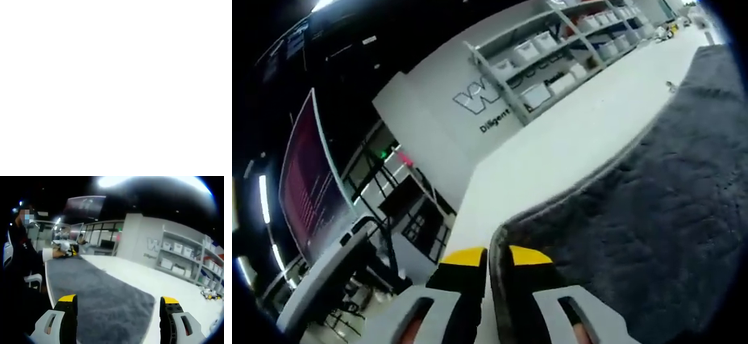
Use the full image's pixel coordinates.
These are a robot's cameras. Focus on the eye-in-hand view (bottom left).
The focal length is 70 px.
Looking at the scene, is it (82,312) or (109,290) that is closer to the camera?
(82,312)

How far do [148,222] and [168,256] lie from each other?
1605 mm

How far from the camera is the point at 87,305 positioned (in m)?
0.171

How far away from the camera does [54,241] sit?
16.44 inches

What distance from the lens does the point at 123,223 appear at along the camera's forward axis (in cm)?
374.7

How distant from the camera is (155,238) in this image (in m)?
2.483

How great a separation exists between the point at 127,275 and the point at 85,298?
0.352m

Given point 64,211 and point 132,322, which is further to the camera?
point 64,211

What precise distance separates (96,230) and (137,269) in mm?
5081

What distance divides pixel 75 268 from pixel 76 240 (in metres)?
0.458

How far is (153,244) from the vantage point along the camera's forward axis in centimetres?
253.1

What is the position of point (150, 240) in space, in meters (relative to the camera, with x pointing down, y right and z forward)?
(-0.894, 1.318, 2.592)

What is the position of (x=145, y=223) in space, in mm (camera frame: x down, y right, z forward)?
(-1643, 1217, 2653)

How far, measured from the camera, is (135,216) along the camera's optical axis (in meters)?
2.680

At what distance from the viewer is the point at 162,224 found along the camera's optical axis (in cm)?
226.3

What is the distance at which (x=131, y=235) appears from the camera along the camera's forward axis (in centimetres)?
282.3

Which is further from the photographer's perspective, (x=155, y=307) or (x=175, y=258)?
(x=175, y=258)
